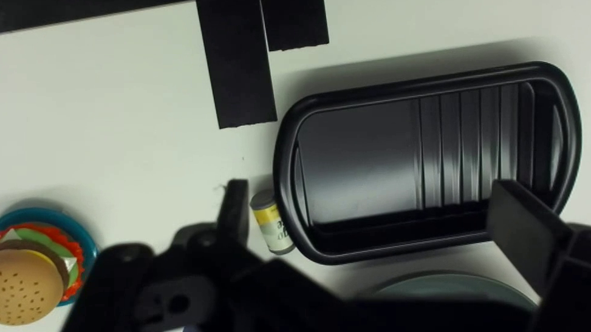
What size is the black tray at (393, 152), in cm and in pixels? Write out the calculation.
Real span ≈ 25.4 cm
Opposite edges: (275, 186), (581, 141)
Span in the image = √((581 − 275)² + (186 − 141)²) = 309 px
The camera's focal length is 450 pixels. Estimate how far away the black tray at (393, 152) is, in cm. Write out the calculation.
Depth = focal length × real span ÷ span in the image = 450 × 25.4 ÷ 309 = 37.0 cm
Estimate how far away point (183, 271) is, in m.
0.112
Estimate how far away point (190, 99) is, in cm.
37.2
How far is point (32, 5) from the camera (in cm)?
105.8
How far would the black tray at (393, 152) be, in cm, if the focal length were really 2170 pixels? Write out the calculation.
Depth = focal length × real span ÷ span in the image = 2170 × 25.4 ÷ 309 = 178.4 cm
